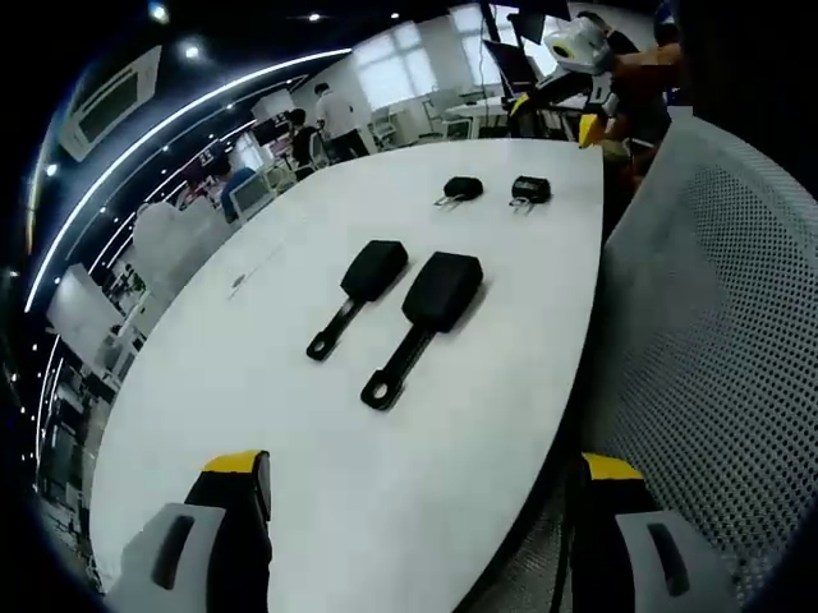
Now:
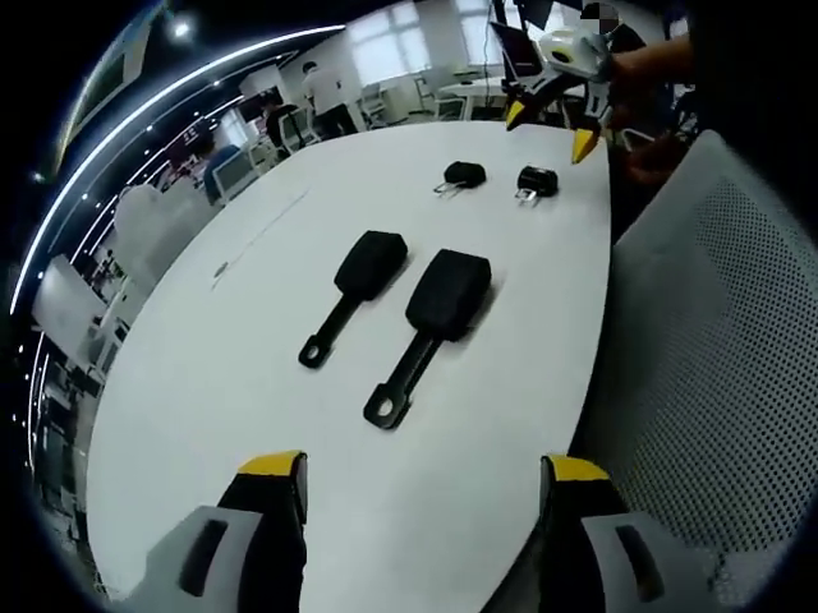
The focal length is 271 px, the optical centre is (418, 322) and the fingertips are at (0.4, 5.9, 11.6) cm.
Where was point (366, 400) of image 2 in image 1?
[363, 385]
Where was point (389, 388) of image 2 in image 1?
[385, 374]
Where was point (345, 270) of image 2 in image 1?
[351, 275]
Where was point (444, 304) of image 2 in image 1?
[438, 299]
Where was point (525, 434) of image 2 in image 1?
[513, 417]
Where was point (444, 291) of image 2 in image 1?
[437, 287]
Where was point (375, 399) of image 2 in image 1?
[371, 383]
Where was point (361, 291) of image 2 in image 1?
[365, 293]
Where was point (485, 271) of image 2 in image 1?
[475, 269]
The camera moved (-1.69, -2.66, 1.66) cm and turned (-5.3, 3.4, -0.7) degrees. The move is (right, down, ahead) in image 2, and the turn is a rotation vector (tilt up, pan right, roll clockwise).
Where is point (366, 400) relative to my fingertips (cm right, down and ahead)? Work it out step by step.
In image 1: (363, 385)
Lens distortion: small
Corrected for the turn = (363, 385) rotated by (5.3, -3.4, 0.7) degrees = (346, 359)
Parallax in y = 359 - 400 = -41 px
Pixels from centre = 359 - 322 = 37 px
Depth = (focal length × move down - pixels from centre × move ahead) / parallax = (271 × (-2.66) - 37 × 1.66) / (-41) = (-720.86 - 61.42) / (-41) = -782.28 / (-41) = 19.1 cm
Right of the camera ≈ -3.9 cm
Down from the camera ≈ 5.7 cm
From the fingertips = (right, down, depth) - fingertips = (-3.9, 5.7, 19.1) - (0.4, 5.9, 11.6) = (-4.3, -0.2, 7.5) cm
Between the fingers? no
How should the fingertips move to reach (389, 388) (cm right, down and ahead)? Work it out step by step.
In image 1: (385, 374)
Lens distortion: small
Corrected for the turn = (385, 374) rotated by (5.3, -3.4, 0.7) degrees = (369, 348)
Parallax in y = 348 - 388 = -40 px
Pixels from centre = 348 - 322 = 26 px
Depth = (focal length × move down - pixels from centre × move ahead) / parallax = (271 × (-2.66) - 26 × 1.66) / (-40) = (-720.86 - 43.16) / (-40) = -764.02 / (-40) = 19.1 cm
Right of the camera ≈ -2.2 cm
Down from the camera ≈ 4.8 cm
From the fingertips = (right, down, depth) - fingertips = (-2.2, 4.8, 19.1) - (0.4, 5.9, 11.6) = (-2.6, -1.1, 7.5) cm
Between the fingers? no
